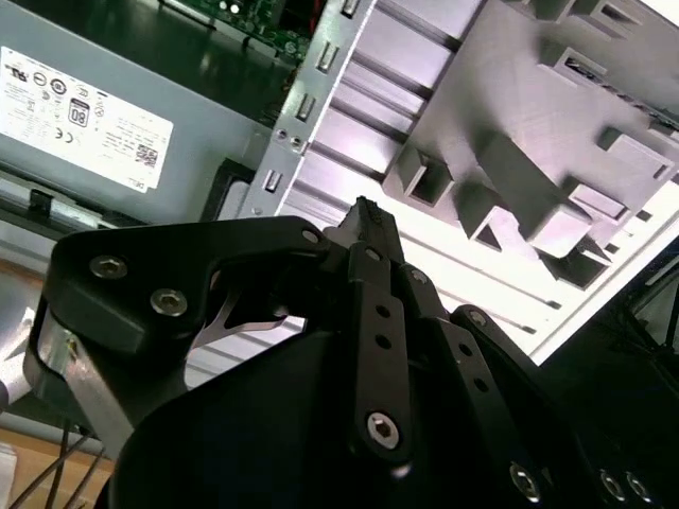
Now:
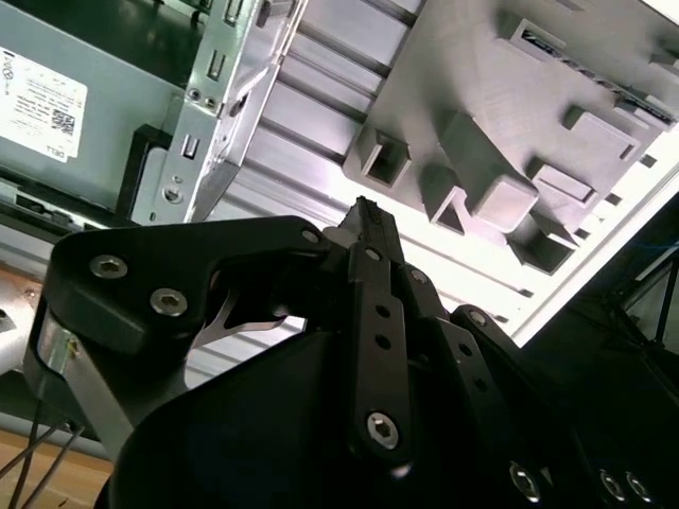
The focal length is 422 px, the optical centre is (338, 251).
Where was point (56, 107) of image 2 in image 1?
[141, 142]
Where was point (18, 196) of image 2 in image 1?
[99, 225]
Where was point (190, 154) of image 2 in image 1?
[271, 188]
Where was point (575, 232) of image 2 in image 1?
[606, 248]
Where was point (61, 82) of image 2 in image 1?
[148, 119]
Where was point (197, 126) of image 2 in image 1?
[281, 162]
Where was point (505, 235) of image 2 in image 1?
[537, 251]
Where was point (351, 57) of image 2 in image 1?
[395, 81]
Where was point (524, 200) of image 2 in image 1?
[579, 226]
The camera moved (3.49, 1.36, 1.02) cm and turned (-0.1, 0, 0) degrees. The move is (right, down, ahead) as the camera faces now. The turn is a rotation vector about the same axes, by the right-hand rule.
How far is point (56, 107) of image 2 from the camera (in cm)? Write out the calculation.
Match in image 1: (141, 142)
Lens distortion: small
Corrected for the turn = (141, 142) rotated by (0.1, 0, 0) degrees = (141, 141)
Shift in x = 141 - 56 = 85 px
Pixels from centre = 141 - 338 = -197 px
Depth = (focal length * move right - pixels from centre * move ahead) / shift = (422 * 3.49 - (-197) * 1.02) / 85 = (1472.78 - (-200.94)) / 85 = 1673.72 / 85 = 19.7 cm
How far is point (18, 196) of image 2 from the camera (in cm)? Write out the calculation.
Match in image 1: (99, 225)
Lens distortion: small
Corrected for the turn = (99, 225) rotated by (0.1, 0, 0) degrees = (99, 224)
Shift in x = 99 - 18 = 81 px
Pixels from centre = 99 - 338 = -239 px
Depth = (focal length * move right - pixels from centre * move ahead) / shift = (422 * 3.49 - (-239) * 1.02) / 81 = (1472.78 - (-243.78)) / 81 = 1716.56 / 81 = 21.2 cm
